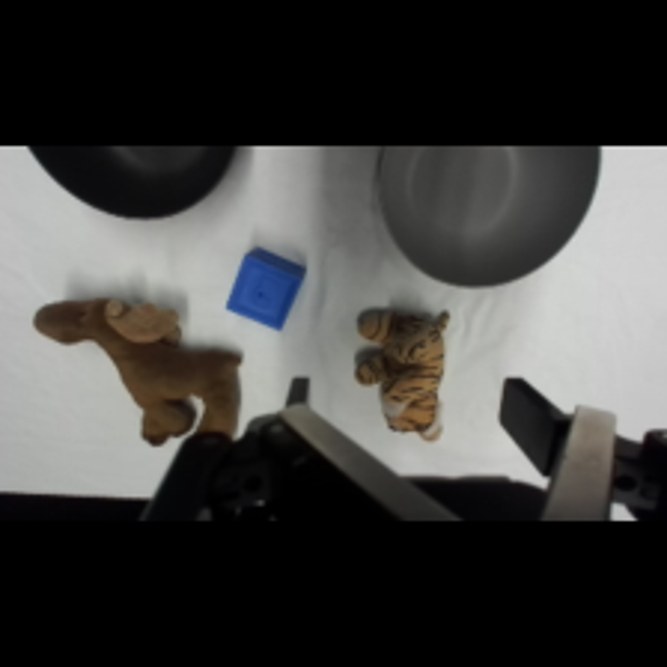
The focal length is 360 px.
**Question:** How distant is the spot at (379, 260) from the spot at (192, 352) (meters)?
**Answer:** Best guess: 0.219 m.

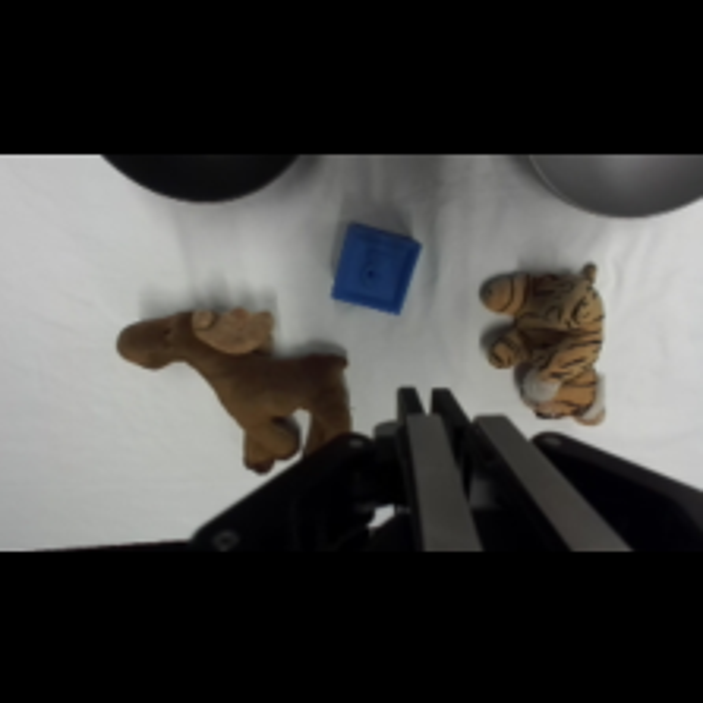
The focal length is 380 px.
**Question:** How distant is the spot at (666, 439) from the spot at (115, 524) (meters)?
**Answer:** Best guess: 0.614 m.

